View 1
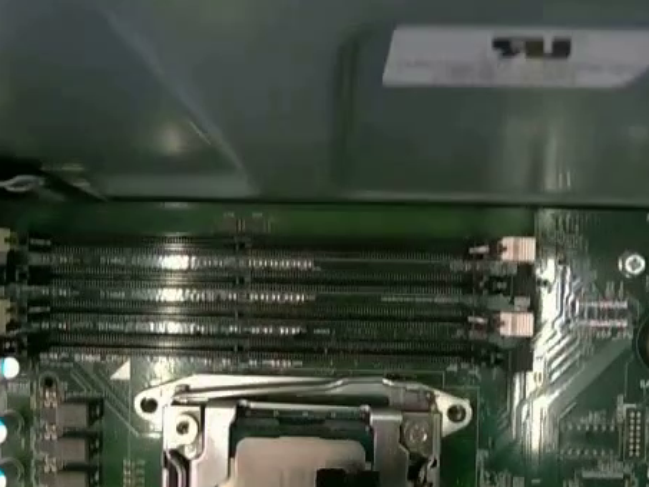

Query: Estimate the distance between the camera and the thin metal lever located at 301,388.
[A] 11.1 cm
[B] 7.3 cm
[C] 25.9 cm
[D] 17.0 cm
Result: [D]
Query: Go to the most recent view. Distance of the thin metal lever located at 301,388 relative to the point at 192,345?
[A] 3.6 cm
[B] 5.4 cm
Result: [A]
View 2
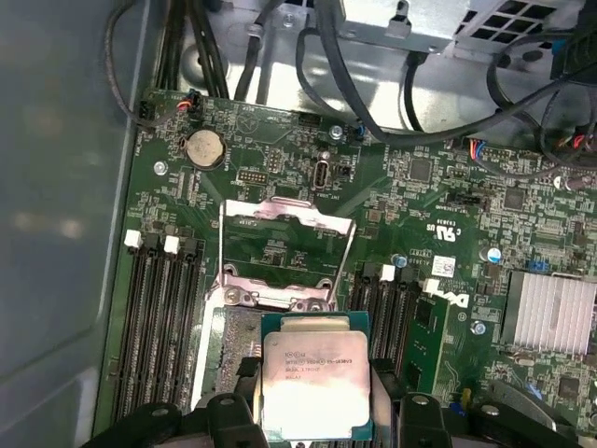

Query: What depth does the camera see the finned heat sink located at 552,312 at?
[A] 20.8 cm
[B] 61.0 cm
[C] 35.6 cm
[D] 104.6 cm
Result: [A]
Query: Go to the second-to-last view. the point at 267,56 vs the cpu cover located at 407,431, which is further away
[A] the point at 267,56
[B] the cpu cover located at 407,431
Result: [B]
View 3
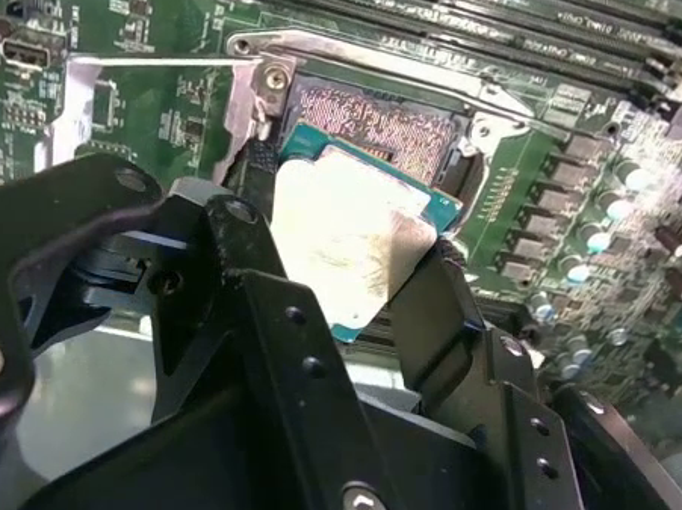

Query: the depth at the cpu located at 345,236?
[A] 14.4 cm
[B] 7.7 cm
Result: [A]
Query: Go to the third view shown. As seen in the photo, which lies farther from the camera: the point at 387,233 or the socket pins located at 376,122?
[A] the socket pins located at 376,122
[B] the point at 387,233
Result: [A]
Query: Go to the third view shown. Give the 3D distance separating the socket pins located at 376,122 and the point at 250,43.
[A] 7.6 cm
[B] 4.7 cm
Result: [B]
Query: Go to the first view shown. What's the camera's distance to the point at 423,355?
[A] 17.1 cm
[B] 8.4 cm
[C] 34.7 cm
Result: [A]
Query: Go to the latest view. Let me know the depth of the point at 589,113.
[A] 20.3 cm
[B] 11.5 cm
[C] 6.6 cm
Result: [A]
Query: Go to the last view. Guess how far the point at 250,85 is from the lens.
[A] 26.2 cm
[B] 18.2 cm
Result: [B]
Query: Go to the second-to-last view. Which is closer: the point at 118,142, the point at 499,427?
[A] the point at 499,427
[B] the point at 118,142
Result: [A]
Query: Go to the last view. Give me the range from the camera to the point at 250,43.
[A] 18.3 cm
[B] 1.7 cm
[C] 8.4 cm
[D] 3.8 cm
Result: [A]
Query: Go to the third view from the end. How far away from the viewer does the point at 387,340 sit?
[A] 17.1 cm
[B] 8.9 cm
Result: [A]
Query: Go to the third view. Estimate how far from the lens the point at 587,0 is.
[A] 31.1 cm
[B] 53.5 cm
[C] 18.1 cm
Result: [C]
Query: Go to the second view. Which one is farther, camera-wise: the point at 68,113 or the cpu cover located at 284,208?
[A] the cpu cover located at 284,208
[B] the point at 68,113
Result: [A]
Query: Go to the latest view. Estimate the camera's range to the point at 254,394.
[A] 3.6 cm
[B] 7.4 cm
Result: [B]
